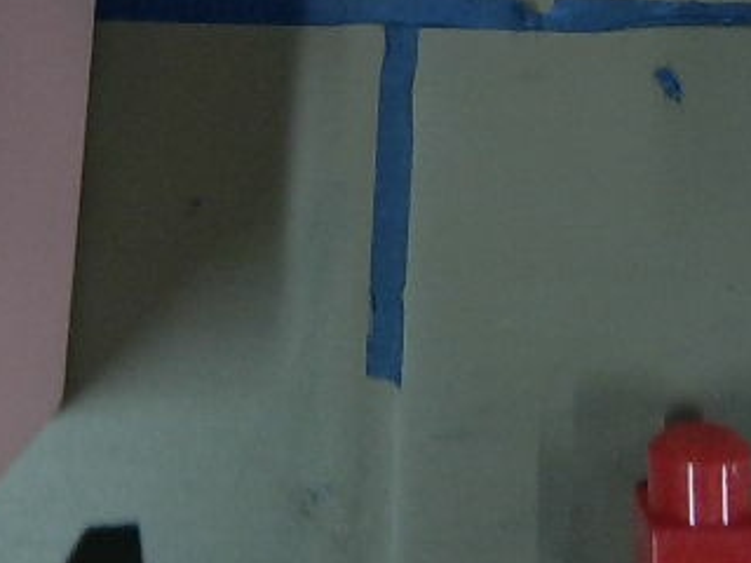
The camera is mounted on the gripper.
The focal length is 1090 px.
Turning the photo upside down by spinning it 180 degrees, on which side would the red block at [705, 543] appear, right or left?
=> Left.
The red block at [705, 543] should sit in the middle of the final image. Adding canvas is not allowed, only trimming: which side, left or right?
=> Left.
